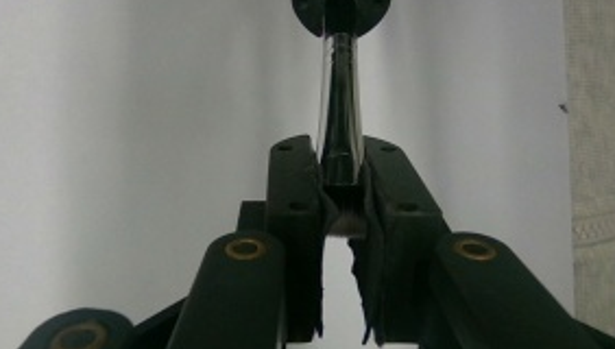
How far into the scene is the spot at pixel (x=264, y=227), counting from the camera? That's 8.5 cm.
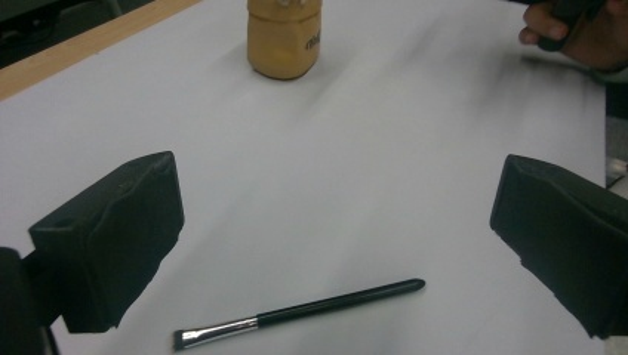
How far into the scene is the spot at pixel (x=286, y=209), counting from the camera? That's 23.6 cm.
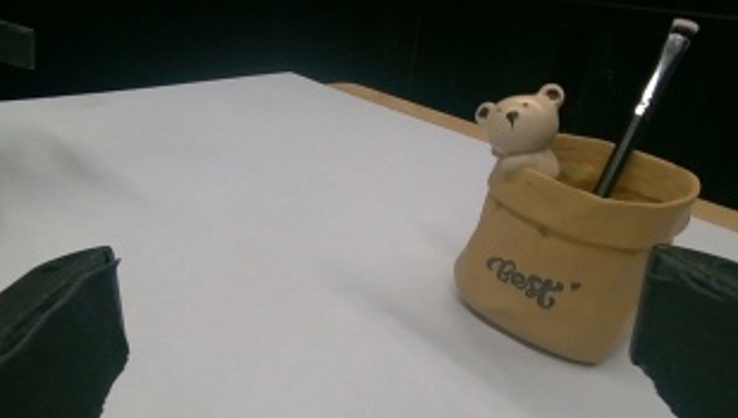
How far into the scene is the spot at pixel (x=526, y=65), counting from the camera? That's 150.7 cm.
